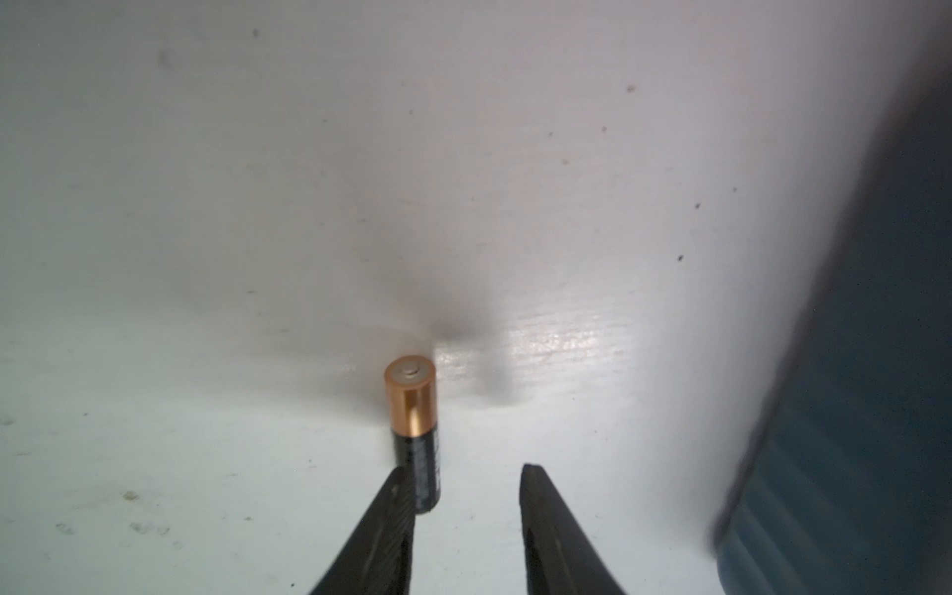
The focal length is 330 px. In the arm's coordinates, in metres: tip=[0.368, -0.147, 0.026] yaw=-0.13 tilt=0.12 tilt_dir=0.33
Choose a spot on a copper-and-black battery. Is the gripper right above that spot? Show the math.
Copper-and-black battery: at (411, 412)
Going straight down, the gripper lands at: (467, 433)
Offset right in the image ≈ -0.016 m
Offset up in the image ≈ 0.021 m
Image right, in the arm's axes = (cos(yaw), sin(yaw)) = (cos(-0.13), sin(-0.13)) = (0.992, -0.130)
Image up, in the arm's axes = (-sin(yaw), cos(yaw)) = (0.130, 0.992)
Move = offset right × image right + offset up × image up = -0.016 × (0.992, -0.130) + 0.021 × (0.130, 0.992) = (-0.013, 0.023) m
Goal = tip + move = (0.368, -0.147) + (-0.013, 0.023) = (0.355, -0.124) m
Distance to move = √((-0.013)² + 0.023²) = 0.026 m
Lined up (within 0.02 m)? 0.026 ≥ 0.02, so no
